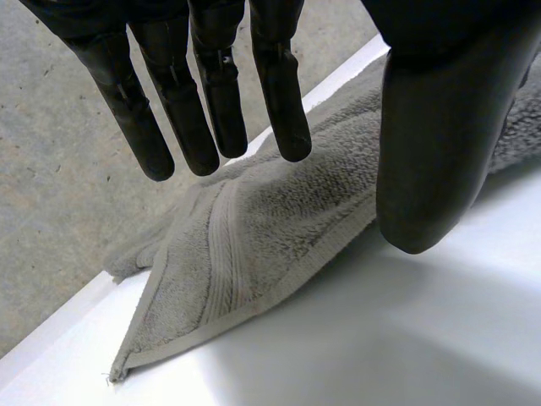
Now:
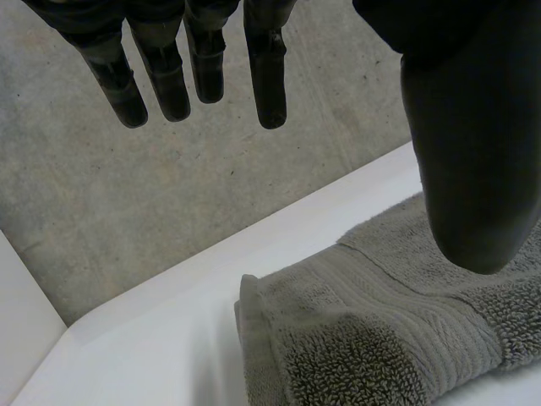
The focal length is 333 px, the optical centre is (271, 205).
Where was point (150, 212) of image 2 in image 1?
[14, 249]
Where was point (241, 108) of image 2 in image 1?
[98, 102]
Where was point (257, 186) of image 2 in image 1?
[143, 186]
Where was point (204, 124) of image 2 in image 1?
[57, 129]
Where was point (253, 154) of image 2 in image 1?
[127, 152]
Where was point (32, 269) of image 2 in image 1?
out of view
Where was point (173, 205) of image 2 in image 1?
[43, 232]
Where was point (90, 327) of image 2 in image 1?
out of view
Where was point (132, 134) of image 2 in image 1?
out of view
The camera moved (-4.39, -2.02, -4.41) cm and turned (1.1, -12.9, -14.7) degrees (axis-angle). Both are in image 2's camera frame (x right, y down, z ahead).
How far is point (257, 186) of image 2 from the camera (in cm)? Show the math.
In image 1: (143, 186)
Lens distortion: small
With the camera's turn undone = (143, 186) rotated by (-1.1, 12.9, 14.7) degrees = (230, 172)
Parallax in x = 230 − 257 = -27 px
Pixels from centre = 230 − 271 = -41 px
Depth = (focal length × move right − pixels from centre × move ahead) ÷ parallax = (333 × (-4.39) − (-41) × (-4.41)) ÷ (-27) = (-1461.87 − 180.81) ÷ (-27) = -1642.68 ÷ (-27) = 60.8 cm
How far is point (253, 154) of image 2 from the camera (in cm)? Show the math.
In image 1: (127, 152)
Lens distortion: small
With the camera's turn undone = (127, 152) rotated by (-1.1, 12.9, 14.7) degrees = (225, 138)
Parallax in x = 225 − 253 = -28 px
Pixels from centre = 225 − 271 = -46 px
Depth = (focal length × move right − pixels from centre × move ahead) ÷ parallax = (333 × (-4.39) − (-46) × (-4.41)) ÷ (-28) = (-1461.87 − 202.86) ÷ (-28) = -1664.73 ÷ (-28) = 59.5 cm
